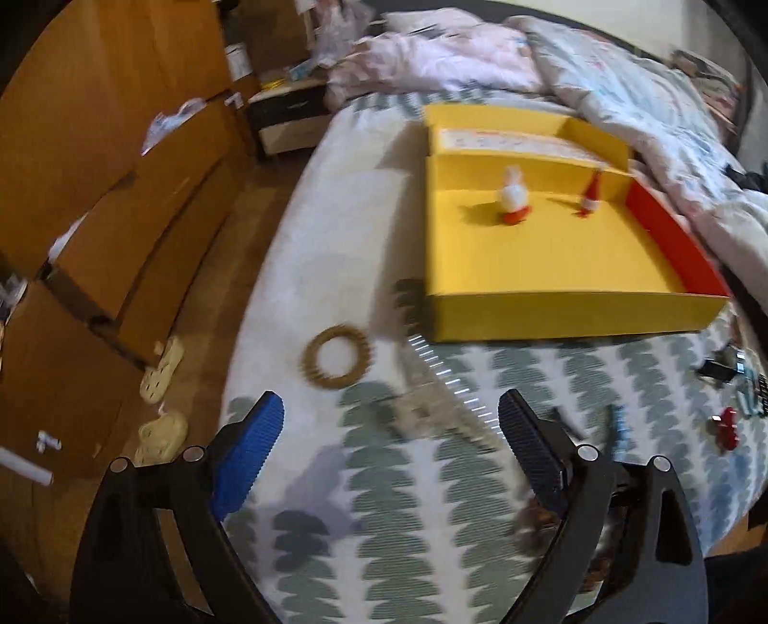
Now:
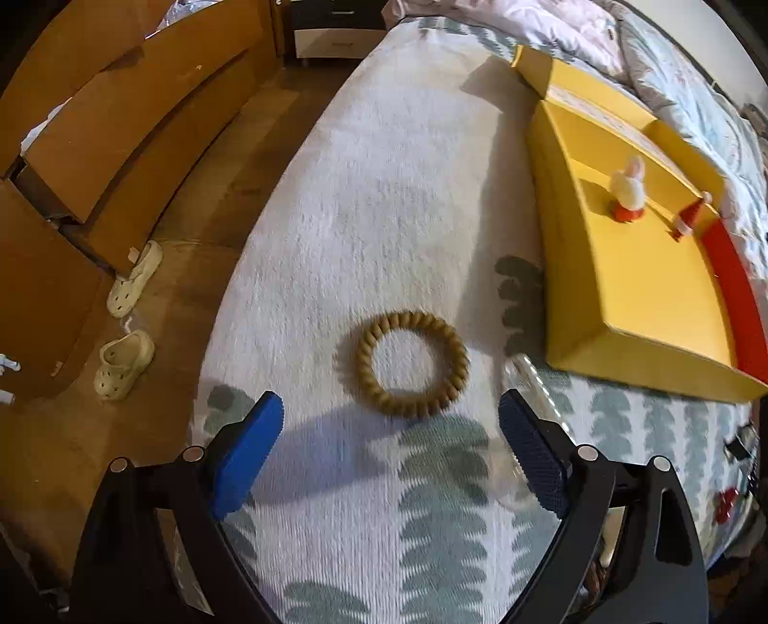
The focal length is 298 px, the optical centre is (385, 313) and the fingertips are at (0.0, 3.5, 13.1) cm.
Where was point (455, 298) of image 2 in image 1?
[365, 315]
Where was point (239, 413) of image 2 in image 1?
[241, 414]
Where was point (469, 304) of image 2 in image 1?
[375, 315]
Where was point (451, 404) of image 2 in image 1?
[366, 375]
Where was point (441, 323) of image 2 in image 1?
[356, 332]
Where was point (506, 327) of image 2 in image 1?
[405, 323]
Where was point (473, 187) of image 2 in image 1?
[378, 244]
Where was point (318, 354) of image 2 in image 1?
[290, 365]
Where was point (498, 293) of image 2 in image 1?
[396, 304]
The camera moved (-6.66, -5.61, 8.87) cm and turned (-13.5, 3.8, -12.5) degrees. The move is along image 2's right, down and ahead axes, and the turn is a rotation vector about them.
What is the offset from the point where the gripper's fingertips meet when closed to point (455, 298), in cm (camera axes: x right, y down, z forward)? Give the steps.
Match in image 1: (365, 315)
Lens distortion: small
Corrected for the turn = (365, 315) rotated by (13.5, -3.8, 12.5) degrees = (352, 237)
Shift in x = 352 − 455 = -103 px
Pixels from centre = 352 − 385 = -33 px
Depth = (focal length × move right − pixels from centre × move ahead) ÷ shift = (298 × (-6.66) − (-33) × 8.87) ÷ (-103) = (-1984.68 − (-292.71)) ÷ (-103) = -1691.97 ÷ (-103) = 16.4 cm
Right of the camera = (x − centre x) × depth ÷ focal length = (455 − 385) × 16.4 ÷ 298 = 3.9 cm
Down from the camera = (y − centre y) × depth ÷ focal length = (298 − 313) × 16.4 ÷ 298 = -0.8 cm
Offset = (right, down, depth) − fingertips = (3.9, -0.8, 16.4) − (0.0, 3.5, 13.1) = (3.9, -4.3, 3.3) cm
Between the fingers? no
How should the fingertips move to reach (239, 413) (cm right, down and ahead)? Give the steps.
Match in image 1: (241, 414)
Lens distortion: significant, but it mostly cancels in the depth
Corrected for the turn = (241, 414) rotated by (13.5, -3.8, 12.5) degrees = (211, 308)
Shift in y = 308 − 413 = -105 px
Pixels from centre = 308 − 313 = -5 px
Depth = (focal length × move down − pixels from centre × move ahead) ÷ shift = (298 × (-5.61) − (-5) × 8.87) ÷ (-105) = (-1671.78 − (-44.35)) ÷ (-105) = -1627.43 ÷ (-105) = 15.5 cm
Right of the camera ≈ -8.7 cm
Down from the camera ≈ 6.0 cm
Offset = (right, down, depth) − fingertips = (-8.7, 6.0, 15.5) − (0.0, 3.5, 13.1) = (-8.7, 2.5, 2.4) cm
Between the fingers? no
